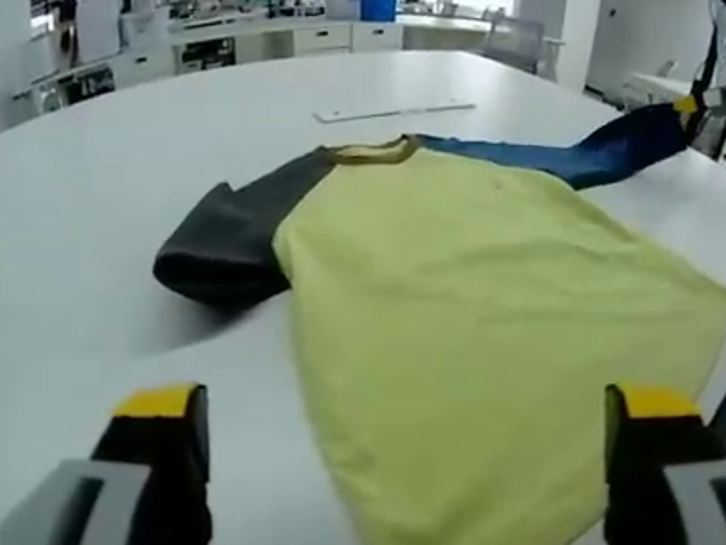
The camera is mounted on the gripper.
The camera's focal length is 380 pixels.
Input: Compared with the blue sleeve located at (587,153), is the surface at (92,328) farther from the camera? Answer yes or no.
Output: No
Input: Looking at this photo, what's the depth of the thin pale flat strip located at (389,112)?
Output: The depth is 22.7 in.
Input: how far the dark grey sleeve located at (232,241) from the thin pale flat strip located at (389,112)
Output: I get 16.2 in.
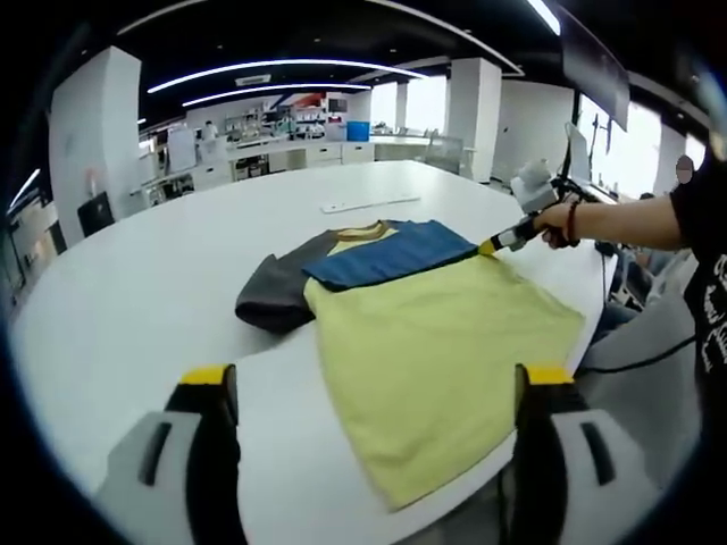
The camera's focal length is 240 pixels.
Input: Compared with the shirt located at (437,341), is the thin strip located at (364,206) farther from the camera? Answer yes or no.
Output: Yes
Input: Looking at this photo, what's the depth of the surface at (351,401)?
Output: The depth is 8.0 in.
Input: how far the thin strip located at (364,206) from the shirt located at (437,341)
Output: I get 17.7 in.
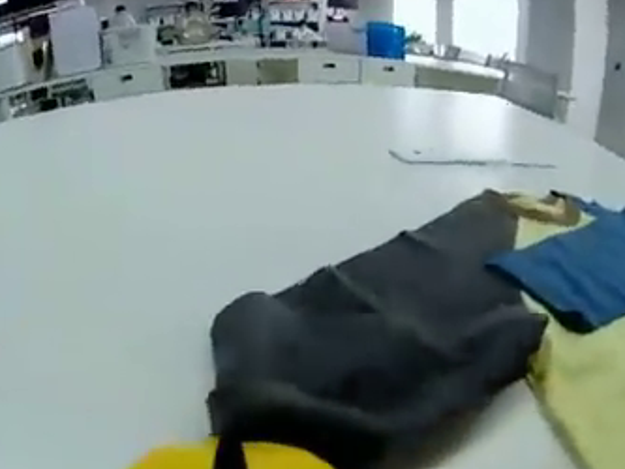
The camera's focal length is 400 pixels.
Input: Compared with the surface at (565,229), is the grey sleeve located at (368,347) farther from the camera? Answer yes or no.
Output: No
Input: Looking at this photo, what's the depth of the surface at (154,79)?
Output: The depth is 78.4 in.
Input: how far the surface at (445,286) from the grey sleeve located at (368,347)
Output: I get 3.6 in.
